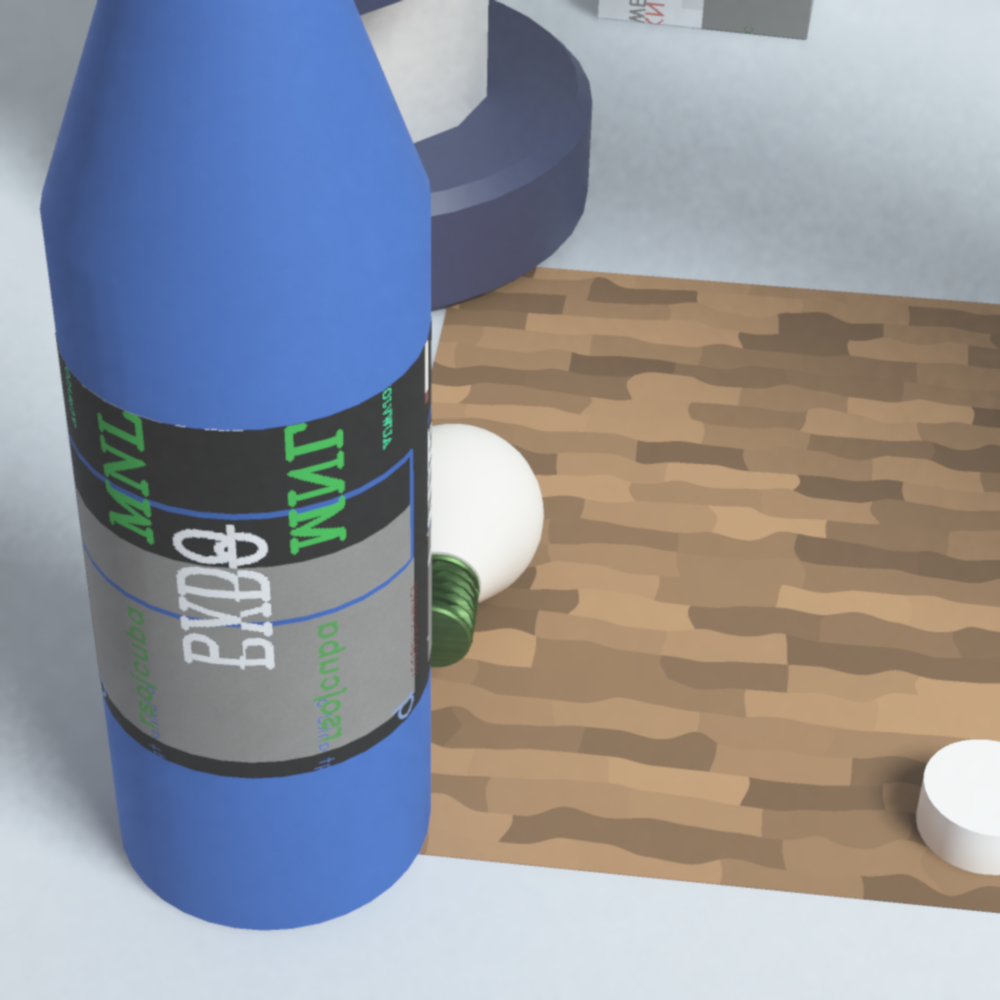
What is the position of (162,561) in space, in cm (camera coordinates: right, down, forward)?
(-5.4, 1.0, 35.1)

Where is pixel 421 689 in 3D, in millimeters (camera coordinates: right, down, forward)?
(-14, 34, 393)

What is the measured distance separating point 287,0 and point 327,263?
3.8 centimetres

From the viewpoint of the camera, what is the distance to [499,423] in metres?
0.525

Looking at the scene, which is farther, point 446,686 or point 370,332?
point 446,686

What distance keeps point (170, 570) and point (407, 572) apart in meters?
0.041

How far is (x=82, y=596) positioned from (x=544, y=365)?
5.27 inches

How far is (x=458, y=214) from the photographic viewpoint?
0.541 m

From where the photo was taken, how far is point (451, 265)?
55.0cm

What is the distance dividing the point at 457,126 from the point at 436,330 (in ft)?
0.178

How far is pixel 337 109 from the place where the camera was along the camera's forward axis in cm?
31.5

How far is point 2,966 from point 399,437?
0.421 feet

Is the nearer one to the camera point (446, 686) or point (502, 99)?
point (446, 686)

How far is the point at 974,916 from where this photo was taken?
0.410 meters

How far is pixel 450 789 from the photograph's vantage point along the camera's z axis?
432 mm

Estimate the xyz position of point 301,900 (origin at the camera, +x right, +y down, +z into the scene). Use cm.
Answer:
(-3.6, 7.3, 40.0)

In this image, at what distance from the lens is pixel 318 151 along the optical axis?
0.314 m

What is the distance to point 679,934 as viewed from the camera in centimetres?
40.5

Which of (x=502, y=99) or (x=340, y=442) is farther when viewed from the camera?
(x=502, y=99)

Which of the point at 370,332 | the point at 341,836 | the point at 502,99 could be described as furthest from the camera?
the point at 502,99

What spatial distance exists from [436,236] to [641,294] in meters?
0.060

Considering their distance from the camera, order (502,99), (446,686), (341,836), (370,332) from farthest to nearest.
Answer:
1. (502,99)
2. (446,686)
3. (341,836)
4. (370,332)

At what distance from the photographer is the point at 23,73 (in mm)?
655
